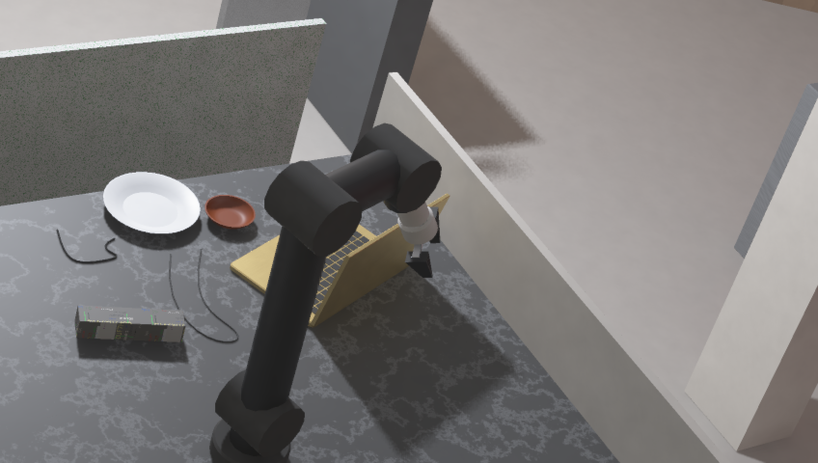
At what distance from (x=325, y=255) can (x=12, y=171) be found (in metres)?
1.255

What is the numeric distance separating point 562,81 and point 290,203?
3.483 m

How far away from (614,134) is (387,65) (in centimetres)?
96.1

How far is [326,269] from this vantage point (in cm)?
374.0

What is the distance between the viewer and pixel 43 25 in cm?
585.5

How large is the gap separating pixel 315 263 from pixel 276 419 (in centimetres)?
31.9

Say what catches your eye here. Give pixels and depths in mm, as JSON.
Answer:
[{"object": "plate", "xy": [151, 203], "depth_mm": 3781}, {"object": "bowl", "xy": [230, 211], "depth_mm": 3821}]

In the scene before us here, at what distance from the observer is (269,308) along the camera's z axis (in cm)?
308.6

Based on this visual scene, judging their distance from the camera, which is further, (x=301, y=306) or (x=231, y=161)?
(x=231, y=161)

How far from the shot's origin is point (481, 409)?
3557mm

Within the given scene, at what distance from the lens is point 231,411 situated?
3231mm

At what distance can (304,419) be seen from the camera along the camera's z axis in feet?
10.718

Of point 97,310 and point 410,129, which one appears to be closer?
point 97,310

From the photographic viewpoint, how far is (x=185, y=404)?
3376mm

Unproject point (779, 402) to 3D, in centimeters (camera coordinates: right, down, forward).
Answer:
(95.9, 44.3, 505.8)

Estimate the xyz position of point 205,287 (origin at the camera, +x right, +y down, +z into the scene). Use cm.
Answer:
(-37.7, 10.5, 363.1)

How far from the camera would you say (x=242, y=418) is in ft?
10.557
